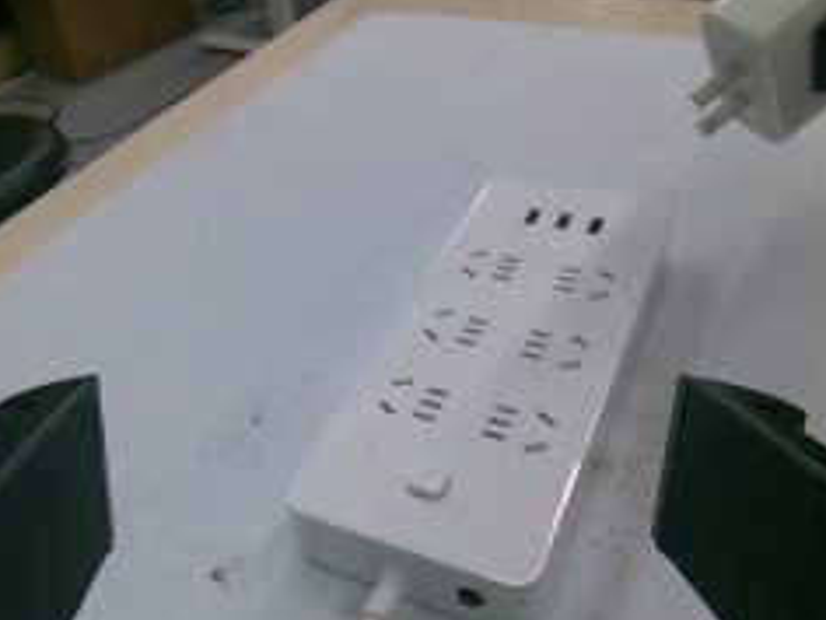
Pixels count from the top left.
**Report the depth value at the power strip at (435, 492).**
243 mm

**Would you mind estimating how wide the power strip at (435, 492) is?**
84 mm

